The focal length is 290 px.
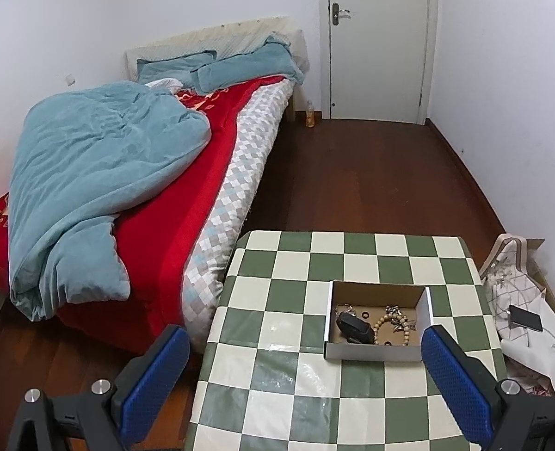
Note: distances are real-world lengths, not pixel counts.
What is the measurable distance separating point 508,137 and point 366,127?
4.249ft

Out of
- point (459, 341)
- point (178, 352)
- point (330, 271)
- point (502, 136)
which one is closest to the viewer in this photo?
point (178, 352)

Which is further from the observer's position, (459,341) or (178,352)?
(459,341)

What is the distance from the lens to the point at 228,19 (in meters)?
1.79

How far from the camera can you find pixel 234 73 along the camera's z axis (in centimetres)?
172.7

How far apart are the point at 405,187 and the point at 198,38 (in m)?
1.95

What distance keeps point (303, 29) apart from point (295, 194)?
1.38m

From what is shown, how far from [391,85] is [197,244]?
213.9 cm

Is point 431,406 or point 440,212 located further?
point 440,212

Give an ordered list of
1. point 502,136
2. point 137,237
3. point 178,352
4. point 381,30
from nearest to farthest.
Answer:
point 178,352, point 137,237, point 502,136, point 381,30

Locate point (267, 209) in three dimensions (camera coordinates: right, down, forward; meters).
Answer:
(-0.054, -0.083, 1.458)

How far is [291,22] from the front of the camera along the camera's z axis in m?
1.75

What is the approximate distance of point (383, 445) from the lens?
1.017 ft

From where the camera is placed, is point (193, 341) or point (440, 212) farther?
point (440, 212)

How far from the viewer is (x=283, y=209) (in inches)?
56.95

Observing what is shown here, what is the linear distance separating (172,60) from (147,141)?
164.6 centimetres

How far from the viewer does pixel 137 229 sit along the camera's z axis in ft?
2.14

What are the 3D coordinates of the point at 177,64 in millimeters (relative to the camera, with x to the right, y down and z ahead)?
(-838, -1317, 1945)

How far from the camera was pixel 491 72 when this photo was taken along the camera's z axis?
103.5 cm

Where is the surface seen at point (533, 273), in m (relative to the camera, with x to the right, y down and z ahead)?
(0.970, 0.167, 0.739)

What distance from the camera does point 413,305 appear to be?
0.48 m

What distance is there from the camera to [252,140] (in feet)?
3.49

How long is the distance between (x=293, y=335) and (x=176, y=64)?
7.482 ft
